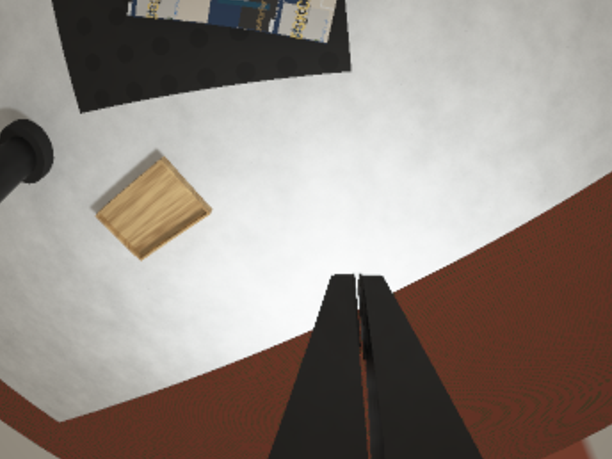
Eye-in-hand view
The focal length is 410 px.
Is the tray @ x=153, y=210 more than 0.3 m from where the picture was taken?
Yes.

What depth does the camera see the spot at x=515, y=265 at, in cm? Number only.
178.5

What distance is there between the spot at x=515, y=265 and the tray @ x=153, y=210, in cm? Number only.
175.1

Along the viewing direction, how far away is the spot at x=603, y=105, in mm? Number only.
423

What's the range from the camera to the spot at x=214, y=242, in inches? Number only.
21.9

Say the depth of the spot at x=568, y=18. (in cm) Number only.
36.7

